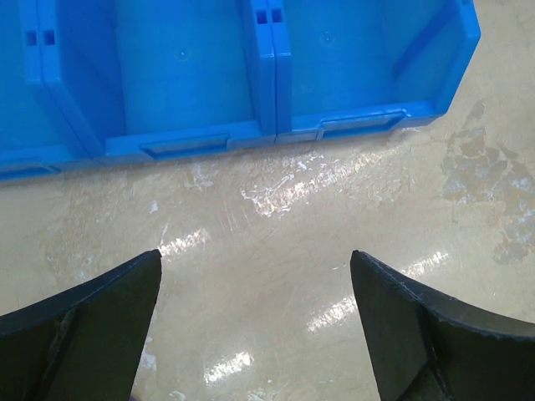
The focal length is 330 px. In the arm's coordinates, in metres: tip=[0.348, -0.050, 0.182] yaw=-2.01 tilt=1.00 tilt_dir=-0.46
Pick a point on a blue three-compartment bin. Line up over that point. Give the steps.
Blue three-compartment bin: pixel (110, 83)
Spot straight below the gripper: (256, 255)
Error right in the image ≈ -0.132 m
Error up in the image ≈ 0.151 m
Image right, in the arm's axes = (cos(yaw), sin(yaw)) = (cos(-2.01), sin(-2.01)) = (-0.425, -0.905)
Image up, in the arm's axes = (-sin(yaw), cos(yaw)) = (0.905, -0.425)
Move = error right × image right + error up × image up = -0.132 × (-0.425, -0.905) + 0.151 × (0.905, -0.425) = (0.193, 0.055) m
Goal = tip + move = (0.348, -0.050) + (0.193, 0.055) = (0.541, 0.005) m
Distance to move = √(0.193² + 0.055²) = 0.201 m
Lined up before moving (within 0.02 m)? 0.201 ≥ 0.02, so no
